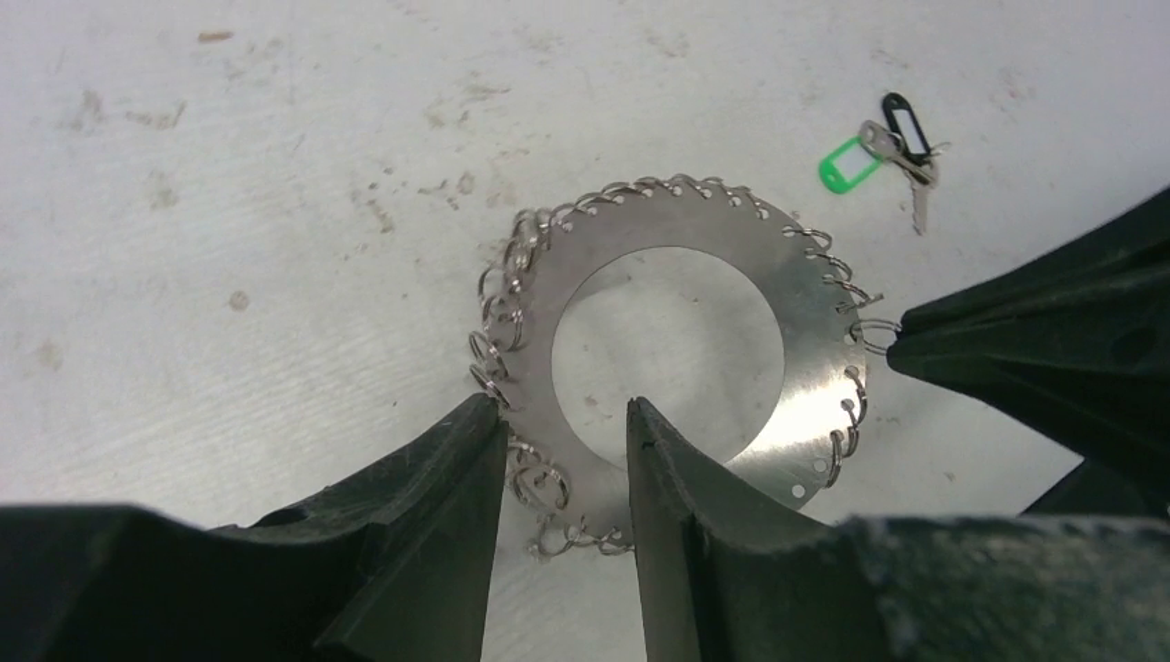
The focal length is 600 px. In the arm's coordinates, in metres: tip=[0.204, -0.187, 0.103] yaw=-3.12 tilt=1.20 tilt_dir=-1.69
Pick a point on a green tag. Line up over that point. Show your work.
Green tag: pixel (846, 166)
Going straight down, the gripper lands at: (490, 446)
Error right in the picture ≈ 0.188 m
Error up in the picture ≈ 0.161 m
Picture right, in the arm's axes = (cos(yaw), sin(yaw)) = (cos(-3.12), sin(-3.12)) = (-1.000, -0.022)
Picture up, in the arm's axes = (-sin(yaw), cos(yaw)) = (0.022, -1.000)
Move = error right × picture right + error up × picture up = 0.188 × (-1.000, -0.022) + 0.161 × (0.022, -1.000) = (-0.184, -0.165) m
Goal = tip + move = (0.204, -0.187) + (-0.184, -0.165) = (0.020, -0.352) m
Length of the move = √((-0.184)² + (-0.165)²) = 0.247 m
Already lined up (within 0.02 m)? 0.247 ≥ 0.02, so no
